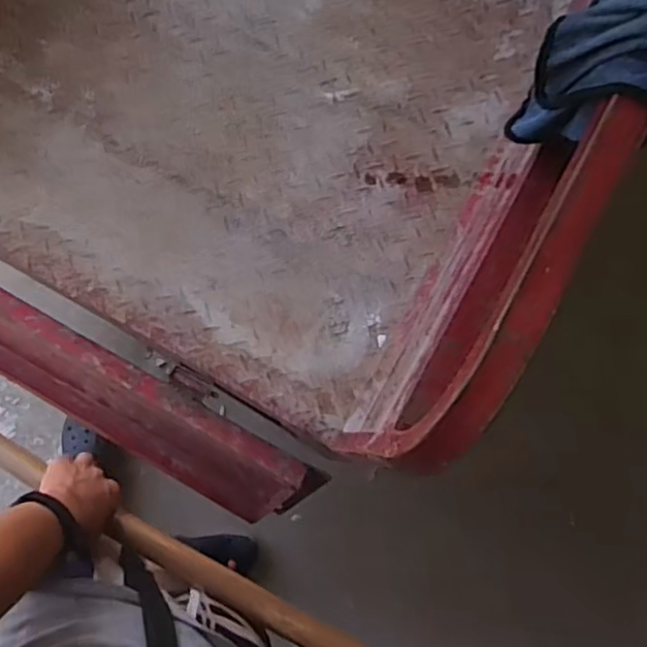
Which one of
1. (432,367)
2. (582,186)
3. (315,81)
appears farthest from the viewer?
(315,81)

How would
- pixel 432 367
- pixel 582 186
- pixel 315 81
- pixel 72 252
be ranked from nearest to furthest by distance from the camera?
pixel 582 186
pixel 432 367
pixel 72 252
pixel 315 81

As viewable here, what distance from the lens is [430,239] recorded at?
1055 millimetres

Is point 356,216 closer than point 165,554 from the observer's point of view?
No

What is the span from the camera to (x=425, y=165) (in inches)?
42.46

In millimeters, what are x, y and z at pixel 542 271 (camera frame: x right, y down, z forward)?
(174, -44, 604)

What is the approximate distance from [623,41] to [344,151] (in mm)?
479

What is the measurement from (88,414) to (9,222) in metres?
0.39

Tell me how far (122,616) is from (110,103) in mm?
779

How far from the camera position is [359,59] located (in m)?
1.09

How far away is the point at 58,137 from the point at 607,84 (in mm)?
747

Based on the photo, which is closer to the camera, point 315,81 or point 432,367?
point 432,367

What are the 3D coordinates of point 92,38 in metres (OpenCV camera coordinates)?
(-0.370, -0.457, 1.028)

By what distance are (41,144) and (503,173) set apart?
2.267 feet

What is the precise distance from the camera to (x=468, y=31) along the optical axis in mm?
1135

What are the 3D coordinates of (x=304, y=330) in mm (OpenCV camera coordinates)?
(-34, 9, 1017)

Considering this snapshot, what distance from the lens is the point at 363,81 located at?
1.08 metres

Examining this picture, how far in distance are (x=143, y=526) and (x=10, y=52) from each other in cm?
78.2

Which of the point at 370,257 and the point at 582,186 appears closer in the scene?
the point at 582,186

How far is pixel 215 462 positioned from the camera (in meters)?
1.17

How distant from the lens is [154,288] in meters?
0.98

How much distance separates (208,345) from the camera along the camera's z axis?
0.97 meters

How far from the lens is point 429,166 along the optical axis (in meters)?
1.08
